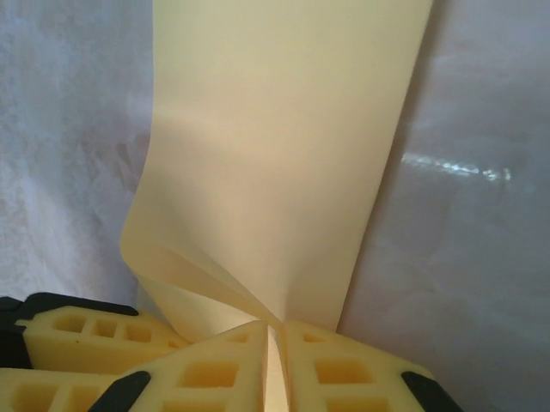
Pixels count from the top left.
Measured from the camera, the sheet located at (x=275, y=129) is 9 cm away.
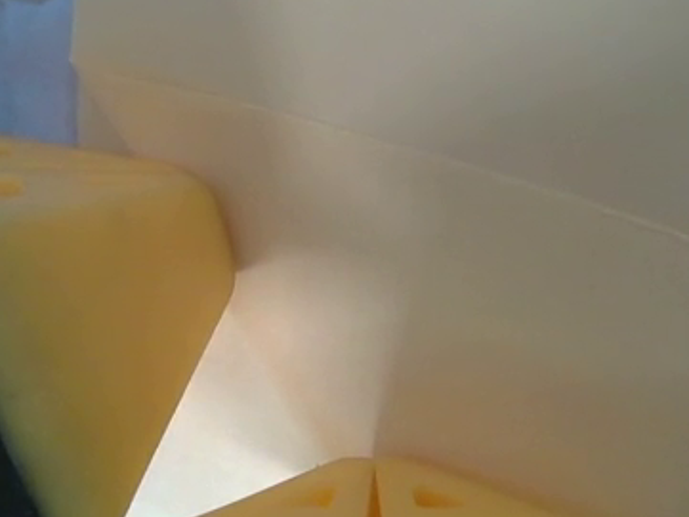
Measured from the camera, the sheet located at (x=527, y=33) is 7 cm away.
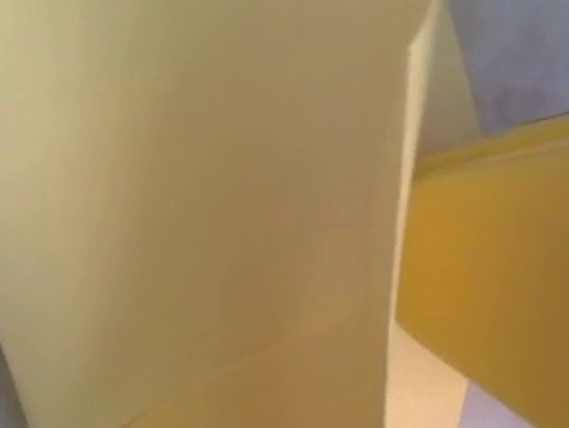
Measured from the camera, the spot at pixel (x=122, y=217) is 9 cm away.
